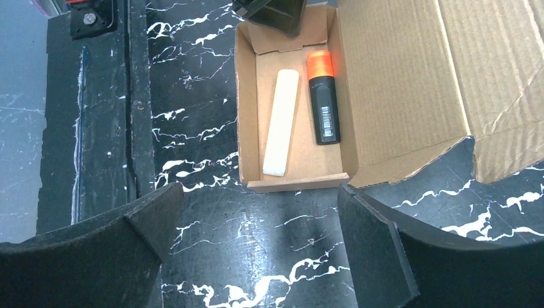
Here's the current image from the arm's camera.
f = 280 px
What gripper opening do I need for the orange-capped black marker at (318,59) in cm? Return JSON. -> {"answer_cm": 2.6}
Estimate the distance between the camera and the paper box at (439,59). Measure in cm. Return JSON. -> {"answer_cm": 16.5}
